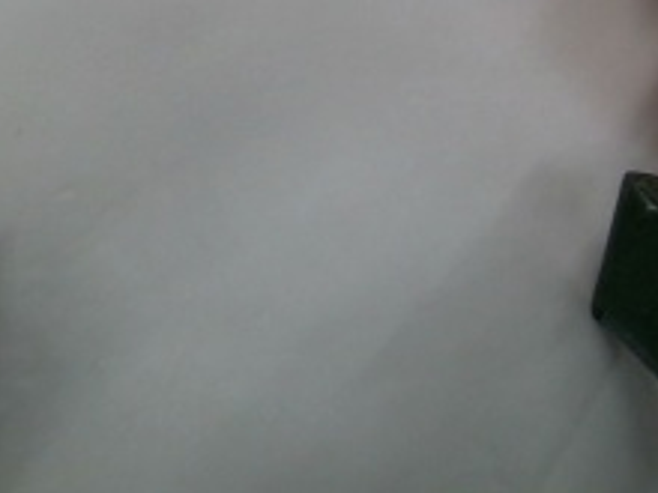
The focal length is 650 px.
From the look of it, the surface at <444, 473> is 9.4 centimetres from the camera.
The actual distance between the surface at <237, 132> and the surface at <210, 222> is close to 1.7 centimetres.
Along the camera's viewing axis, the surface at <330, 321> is 9.8 centimetres out.
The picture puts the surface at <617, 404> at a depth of 9.8 centimetres.
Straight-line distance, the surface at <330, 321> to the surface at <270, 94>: 4.0 centimetres.
